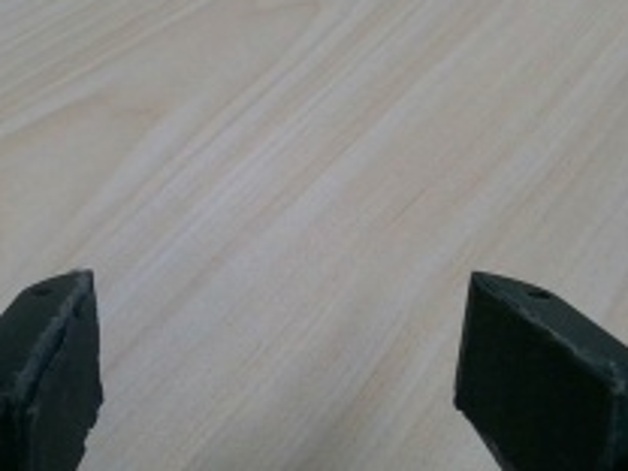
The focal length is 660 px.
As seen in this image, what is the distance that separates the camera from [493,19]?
253 millimetres

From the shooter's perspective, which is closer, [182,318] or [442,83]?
[182,318]

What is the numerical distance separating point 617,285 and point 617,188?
0.037 metres

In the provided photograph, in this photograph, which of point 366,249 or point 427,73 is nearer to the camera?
point 366,249

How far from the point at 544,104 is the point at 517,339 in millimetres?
157

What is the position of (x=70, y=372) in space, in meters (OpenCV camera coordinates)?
(-0.032, 0.018, 0.081)

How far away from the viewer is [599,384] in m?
0.075

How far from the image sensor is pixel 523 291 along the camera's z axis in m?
0.098

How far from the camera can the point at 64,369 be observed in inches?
3.05

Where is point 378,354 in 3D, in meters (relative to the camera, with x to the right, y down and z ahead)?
(0.015, 0.029, 0.160)

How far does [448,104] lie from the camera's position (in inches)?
8.67

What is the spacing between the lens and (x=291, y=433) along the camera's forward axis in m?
0.144

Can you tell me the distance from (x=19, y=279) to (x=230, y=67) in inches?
3.88

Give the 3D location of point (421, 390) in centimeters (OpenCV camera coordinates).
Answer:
(2.5, 3.7, 15.6)

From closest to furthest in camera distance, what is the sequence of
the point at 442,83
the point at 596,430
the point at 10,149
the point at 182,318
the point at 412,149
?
the point at 596,430 < the point at 182,318 < the point at 10,149 < the point at 412,149 < the point at 442,83

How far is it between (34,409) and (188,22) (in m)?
0.181

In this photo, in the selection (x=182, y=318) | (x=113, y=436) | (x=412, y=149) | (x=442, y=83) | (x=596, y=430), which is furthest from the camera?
(x=442, y=83)

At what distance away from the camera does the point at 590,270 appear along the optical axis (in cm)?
18.9

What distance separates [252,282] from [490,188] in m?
0.079

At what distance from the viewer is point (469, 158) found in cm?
20.7

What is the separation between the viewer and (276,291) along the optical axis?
165 millimetres

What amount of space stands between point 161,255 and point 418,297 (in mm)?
67

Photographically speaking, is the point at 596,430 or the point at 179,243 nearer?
the point at 596,430
